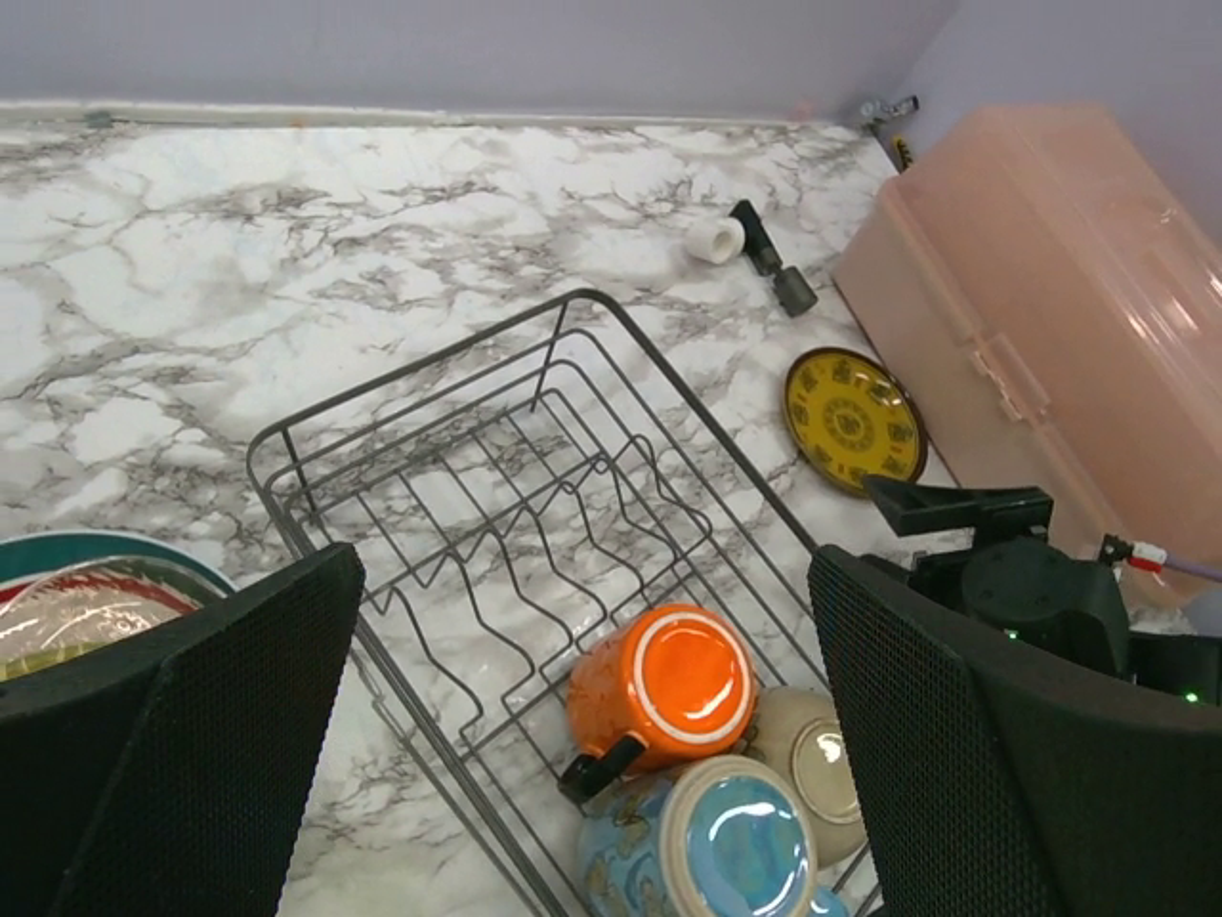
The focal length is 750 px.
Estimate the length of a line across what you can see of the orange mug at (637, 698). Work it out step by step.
Actual size ≈ 11.3 cm
Opposite edges: (569, 723), (749, 658)
Size in pixels = √((749 - 569)² + (723 - 658)²) = 191 px
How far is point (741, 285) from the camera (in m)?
0.712
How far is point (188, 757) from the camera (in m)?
0.091
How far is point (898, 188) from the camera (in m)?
0.657
